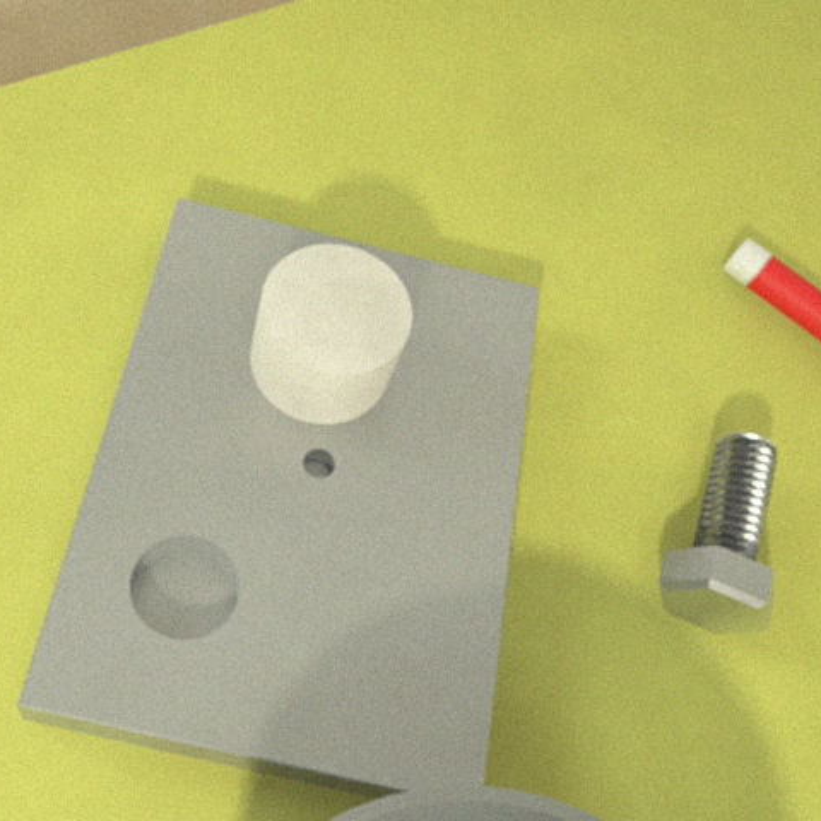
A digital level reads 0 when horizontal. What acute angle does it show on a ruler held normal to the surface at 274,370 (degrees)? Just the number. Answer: 0
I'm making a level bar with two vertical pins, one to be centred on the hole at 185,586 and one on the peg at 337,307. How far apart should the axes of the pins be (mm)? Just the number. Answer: 85
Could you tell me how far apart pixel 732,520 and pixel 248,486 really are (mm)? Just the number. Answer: 150
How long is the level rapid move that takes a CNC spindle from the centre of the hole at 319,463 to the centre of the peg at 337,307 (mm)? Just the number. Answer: 36
